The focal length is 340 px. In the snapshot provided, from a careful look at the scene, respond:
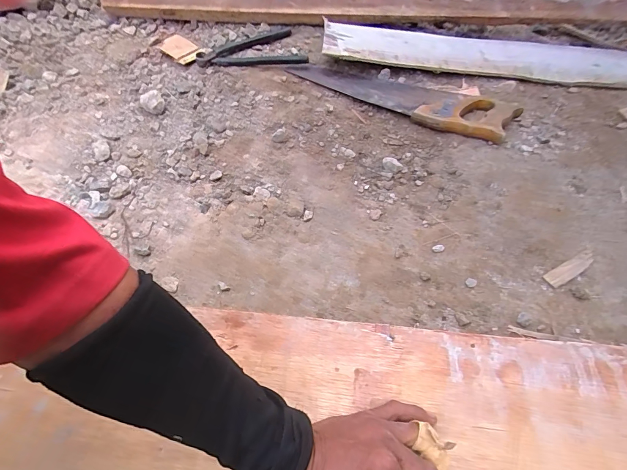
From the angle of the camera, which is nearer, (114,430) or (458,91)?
(114,430)

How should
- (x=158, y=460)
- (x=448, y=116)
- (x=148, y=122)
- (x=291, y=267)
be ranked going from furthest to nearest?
(x=148, y=122) > (x=448, y=116) > (x=291, y=267) > (x=158, y=460)

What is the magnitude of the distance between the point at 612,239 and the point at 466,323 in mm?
281

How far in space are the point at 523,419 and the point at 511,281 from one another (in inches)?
8.05

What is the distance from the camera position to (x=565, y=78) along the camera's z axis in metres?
0.729

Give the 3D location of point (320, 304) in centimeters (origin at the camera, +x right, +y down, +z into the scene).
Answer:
(0.9, 9.8, 47.0)

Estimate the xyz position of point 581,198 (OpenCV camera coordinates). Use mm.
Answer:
(437, -59, 546)

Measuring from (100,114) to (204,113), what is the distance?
0.705ft

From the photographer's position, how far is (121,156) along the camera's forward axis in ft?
2.130

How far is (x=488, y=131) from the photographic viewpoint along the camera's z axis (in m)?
0.603

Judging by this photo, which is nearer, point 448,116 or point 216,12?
point 448,116

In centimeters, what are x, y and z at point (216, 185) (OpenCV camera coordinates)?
(-17.6, -8.9, 60.8)

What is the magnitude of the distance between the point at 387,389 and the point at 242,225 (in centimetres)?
32.5

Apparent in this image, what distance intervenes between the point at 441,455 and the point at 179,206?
0.504 m

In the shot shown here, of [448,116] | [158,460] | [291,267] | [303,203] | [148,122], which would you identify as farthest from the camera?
[148,122]

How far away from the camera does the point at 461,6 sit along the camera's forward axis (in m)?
0.789

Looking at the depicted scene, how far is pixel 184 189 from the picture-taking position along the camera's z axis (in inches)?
23.59

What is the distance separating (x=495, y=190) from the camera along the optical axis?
0.560 m

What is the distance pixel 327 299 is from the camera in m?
0.474

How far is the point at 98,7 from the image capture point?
3.192 ft

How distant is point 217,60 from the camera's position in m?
0.780

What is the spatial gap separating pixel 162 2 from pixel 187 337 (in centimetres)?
103.8

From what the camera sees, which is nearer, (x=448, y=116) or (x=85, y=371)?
(x=85, y=371)
